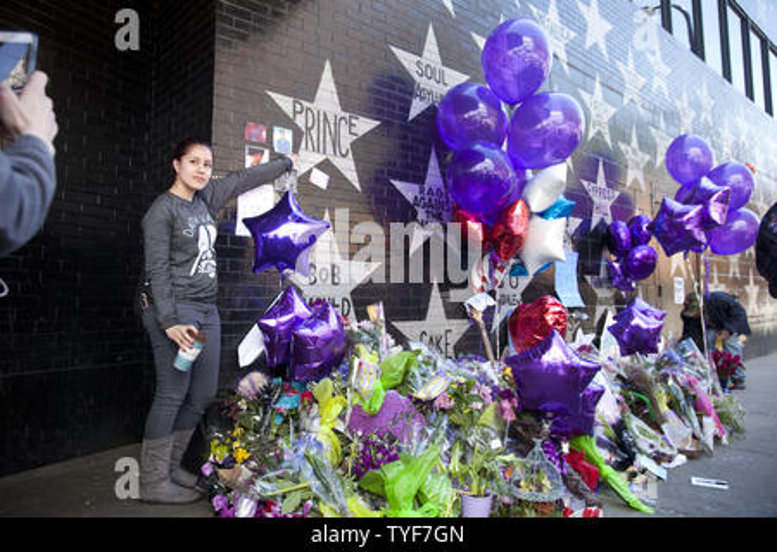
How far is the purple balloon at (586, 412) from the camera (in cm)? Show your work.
Endpoints: (594, 381), (579, 435)
Real size ≈ 30.8 cm
Apparent size = √((594 - 579)² + (435 - 381)²) = 56 px
Focal length ≈ 510 px
Distance = focal length · real size / apparent size = 510 · 30.8 / 56 = 280.5 cm
